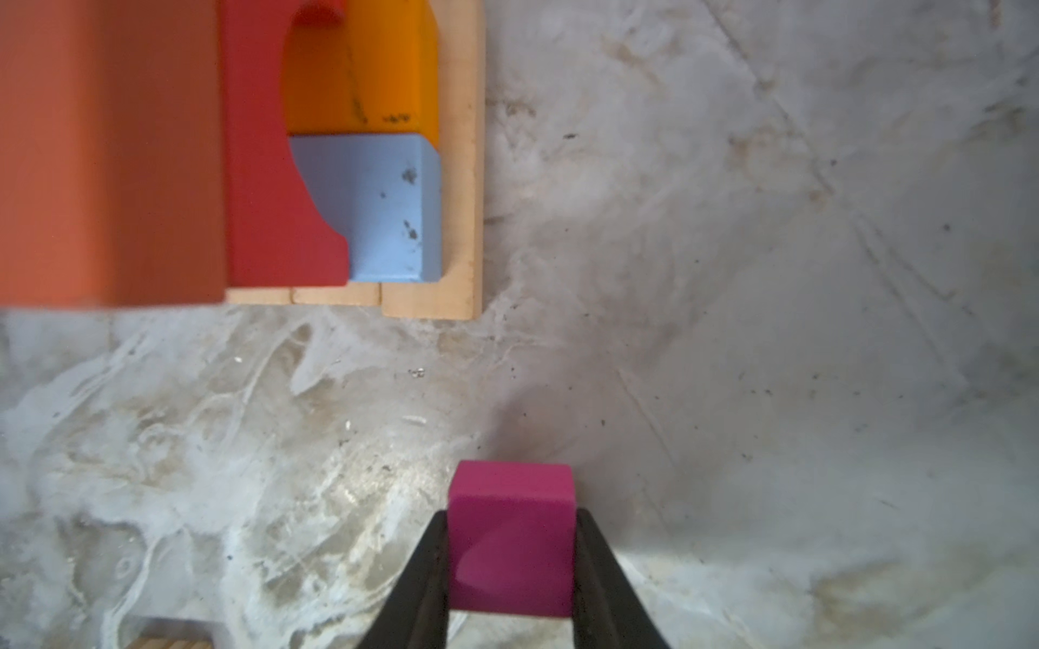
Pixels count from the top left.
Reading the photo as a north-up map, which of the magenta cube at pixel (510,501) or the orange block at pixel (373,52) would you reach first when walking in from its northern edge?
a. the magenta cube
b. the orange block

b

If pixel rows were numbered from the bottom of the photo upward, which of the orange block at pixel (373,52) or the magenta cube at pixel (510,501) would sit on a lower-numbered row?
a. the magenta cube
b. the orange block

a

